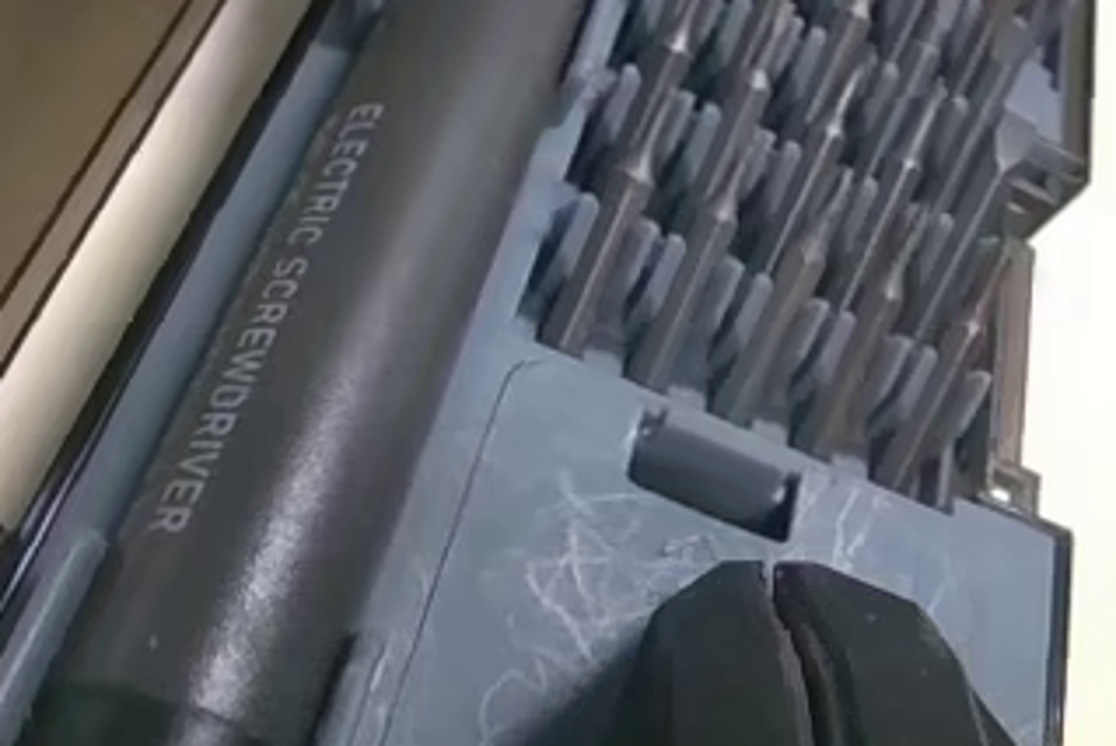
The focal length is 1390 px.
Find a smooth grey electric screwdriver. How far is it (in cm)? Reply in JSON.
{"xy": [166, 744], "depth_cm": 7.9}
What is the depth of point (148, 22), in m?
0.132
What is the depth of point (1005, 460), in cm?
12.8
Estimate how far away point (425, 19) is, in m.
0.117
